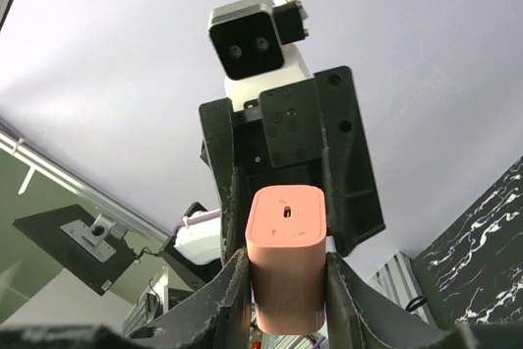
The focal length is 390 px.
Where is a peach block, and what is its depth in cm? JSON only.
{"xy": [289, 265], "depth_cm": 12.7}
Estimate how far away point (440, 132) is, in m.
0.759
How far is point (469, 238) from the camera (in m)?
0.694
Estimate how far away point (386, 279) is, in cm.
85.1
